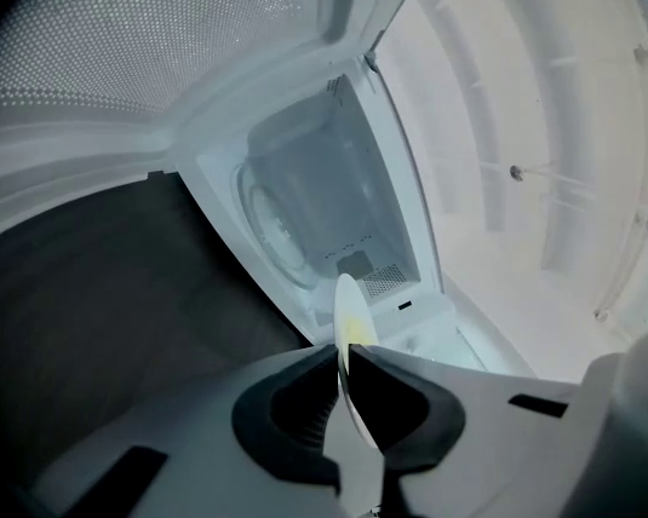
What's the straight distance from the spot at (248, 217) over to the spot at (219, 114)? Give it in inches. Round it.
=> 5 inches.
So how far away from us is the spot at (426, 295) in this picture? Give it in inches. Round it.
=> 10 inches.
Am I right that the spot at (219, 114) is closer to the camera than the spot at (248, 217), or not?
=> Yes.
